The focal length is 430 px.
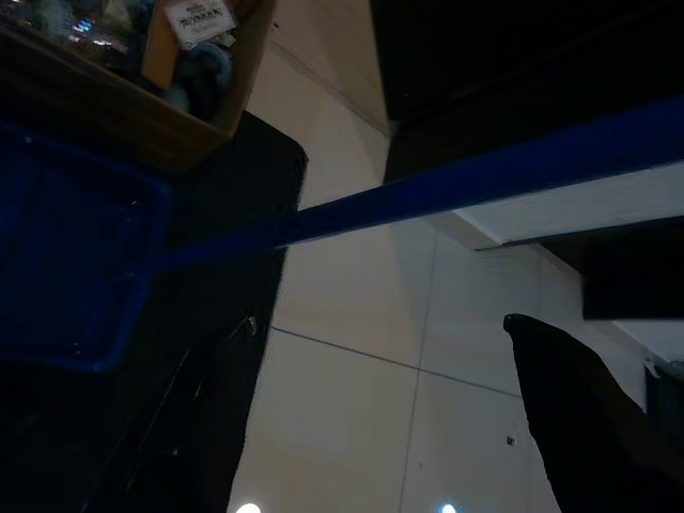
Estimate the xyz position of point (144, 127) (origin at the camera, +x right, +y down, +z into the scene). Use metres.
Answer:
(-0.223, -0.137, 0.494)

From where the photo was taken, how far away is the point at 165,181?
1.957 feet

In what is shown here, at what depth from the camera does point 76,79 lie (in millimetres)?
427

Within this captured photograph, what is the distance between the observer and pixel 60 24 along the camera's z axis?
0.436m

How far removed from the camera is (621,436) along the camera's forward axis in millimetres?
65

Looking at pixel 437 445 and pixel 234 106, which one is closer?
pixel 234 106

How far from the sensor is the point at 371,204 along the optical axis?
17.6 cm

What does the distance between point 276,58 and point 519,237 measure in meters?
0.644

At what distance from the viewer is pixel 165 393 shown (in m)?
0.077

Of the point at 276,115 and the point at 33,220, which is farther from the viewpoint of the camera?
the point at 276,115

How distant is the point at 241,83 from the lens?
52.4cm

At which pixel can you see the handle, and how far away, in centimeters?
[482,182], 14.1 centimeters

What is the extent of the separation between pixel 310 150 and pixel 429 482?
727 mm

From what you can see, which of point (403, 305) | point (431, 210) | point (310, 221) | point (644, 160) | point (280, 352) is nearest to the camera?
point (644, 160)

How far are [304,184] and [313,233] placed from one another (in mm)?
592

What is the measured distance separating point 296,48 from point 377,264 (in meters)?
0.445

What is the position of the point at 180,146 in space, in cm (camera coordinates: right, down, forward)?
(-19.3, -12.2, 52.3)

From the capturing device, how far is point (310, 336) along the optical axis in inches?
30.06
